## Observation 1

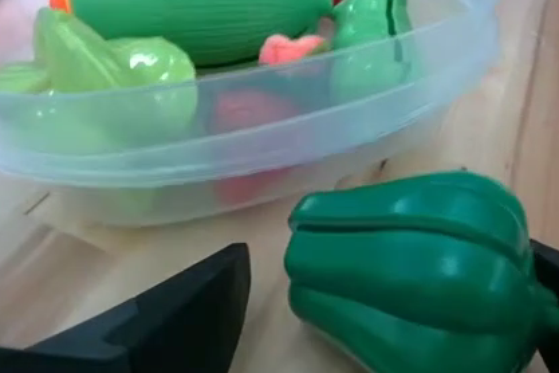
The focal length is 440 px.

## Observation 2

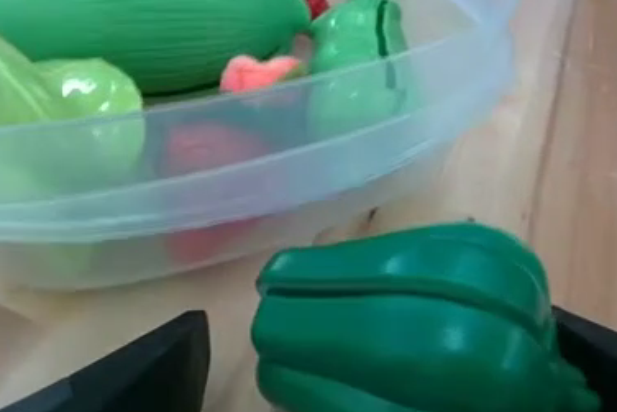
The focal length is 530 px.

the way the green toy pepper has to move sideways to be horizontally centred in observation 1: left.
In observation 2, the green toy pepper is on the right.
